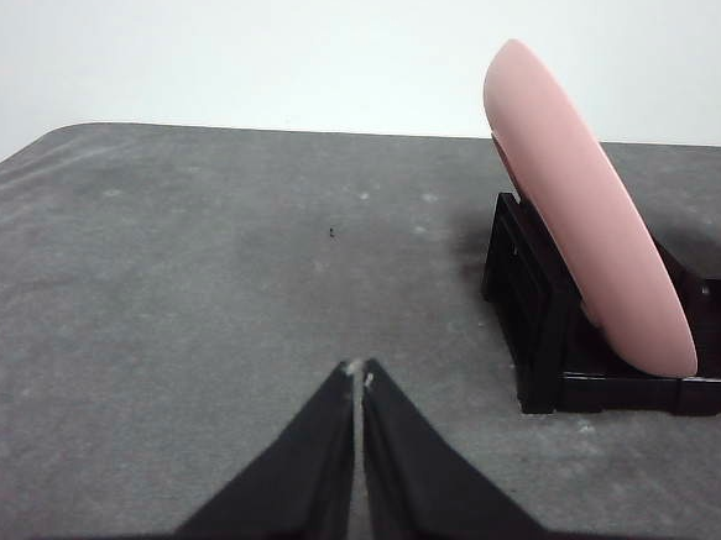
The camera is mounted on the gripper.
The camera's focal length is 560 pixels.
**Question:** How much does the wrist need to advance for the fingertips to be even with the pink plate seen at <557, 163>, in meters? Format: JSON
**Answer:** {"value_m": 0.122}

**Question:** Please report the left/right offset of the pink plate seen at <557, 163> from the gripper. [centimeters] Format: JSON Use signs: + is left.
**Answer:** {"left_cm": -8.0}

